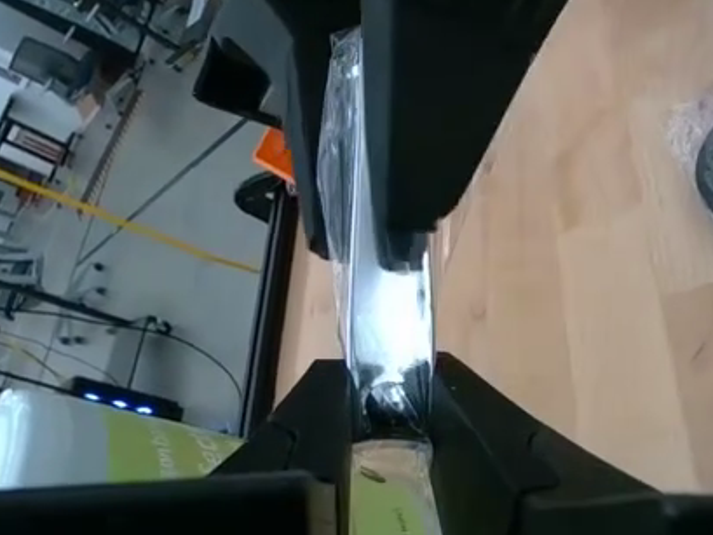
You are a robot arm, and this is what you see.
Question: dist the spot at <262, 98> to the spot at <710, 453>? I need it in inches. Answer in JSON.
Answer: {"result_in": 8.5}

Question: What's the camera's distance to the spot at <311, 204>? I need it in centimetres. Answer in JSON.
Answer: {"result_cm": 11.8}

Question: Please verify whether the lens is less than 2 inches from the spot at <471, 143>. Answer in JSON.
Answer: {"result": false}

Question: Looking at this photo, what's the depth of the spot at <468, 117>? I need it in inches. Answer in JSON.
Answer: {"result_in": 3.6}

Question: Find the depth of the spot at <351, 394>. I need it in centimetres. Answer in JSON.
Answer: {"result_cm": 9.1}

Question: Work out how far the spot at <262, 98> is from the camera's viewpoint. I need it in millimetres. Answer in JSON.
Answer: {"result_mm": 200}

